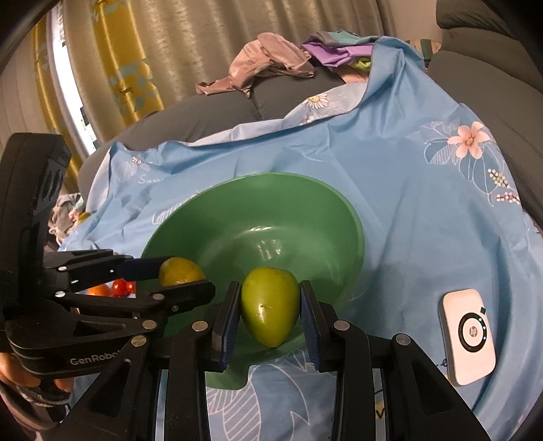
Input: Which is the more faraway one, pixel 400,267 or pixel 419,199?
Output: pixel 419,199
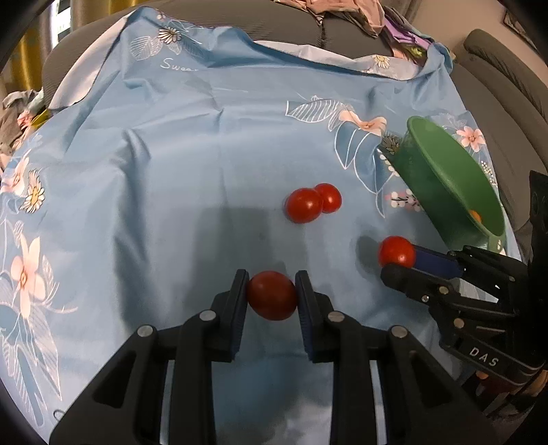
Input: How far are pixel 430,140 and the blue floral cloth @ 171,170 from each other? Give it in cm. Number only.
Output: 37.2
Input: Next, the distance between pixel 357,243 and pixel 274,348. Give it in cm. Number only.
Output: 11.7
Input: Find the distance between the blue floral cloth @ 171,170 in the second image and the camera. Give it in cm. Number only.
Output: 19.2
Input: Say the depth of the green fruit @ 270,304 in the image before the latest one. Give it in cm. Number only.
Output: 9.7
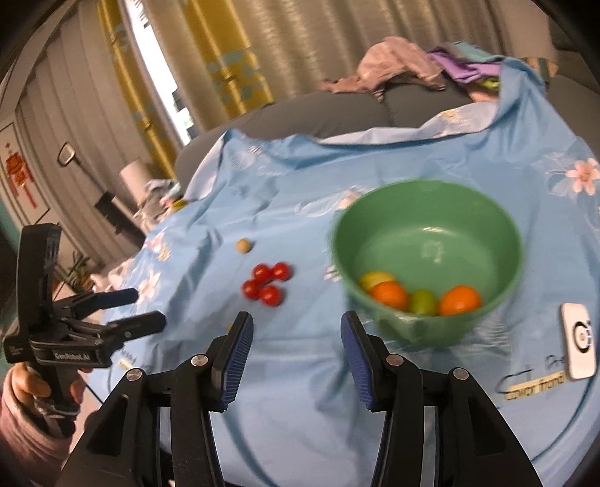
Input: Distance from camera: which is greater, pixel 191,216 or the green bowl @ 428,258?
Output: pixel 191,216
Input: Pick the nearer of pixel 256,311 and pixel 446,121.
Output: pixel 256,311
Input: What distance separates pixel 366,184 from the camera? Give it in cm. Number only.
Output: 43.8
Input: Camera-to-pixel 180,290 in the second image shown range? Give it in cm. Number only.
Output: 13.7
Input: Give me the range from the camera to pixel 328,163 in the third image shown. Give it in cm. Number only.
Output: 60.1
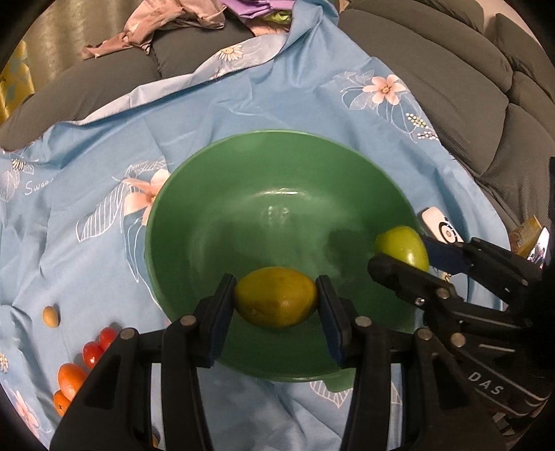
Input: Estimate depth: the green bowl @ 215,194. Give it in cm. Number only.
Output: 19.8
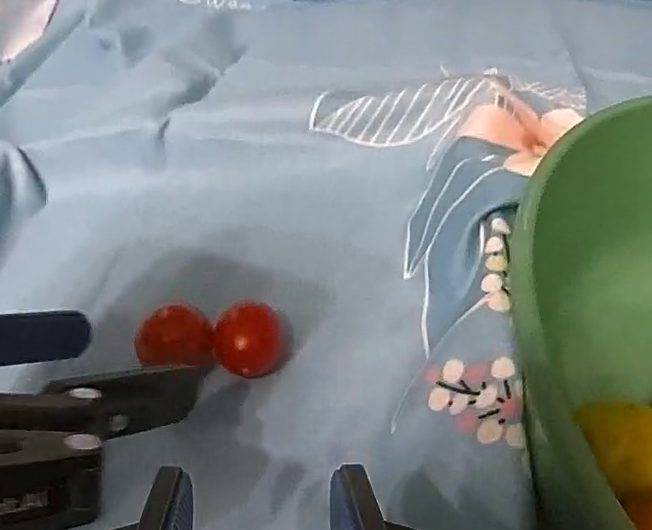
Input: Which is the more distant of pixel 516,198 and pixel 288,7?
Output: pixel 288,7
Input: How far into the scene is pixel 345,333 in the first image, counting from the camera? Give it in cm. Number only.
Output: 7.0
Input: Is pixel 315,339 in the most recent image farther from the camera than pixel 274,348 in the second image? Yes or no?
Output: yes
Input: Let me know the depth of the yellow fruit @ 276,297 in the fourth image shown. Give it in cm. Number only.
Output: 9.8
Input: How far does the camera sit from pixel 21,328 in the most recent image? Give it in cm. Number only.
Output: 17.8
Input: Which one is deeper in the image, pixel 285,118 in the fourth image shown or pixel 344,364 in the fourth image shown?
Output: pixel 285,118 in the fourth image shown
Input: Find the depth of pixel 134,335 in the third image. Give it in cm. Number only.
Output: 13.7
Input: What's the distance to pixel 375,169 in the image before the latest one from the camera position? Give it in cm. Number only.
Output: 17.8
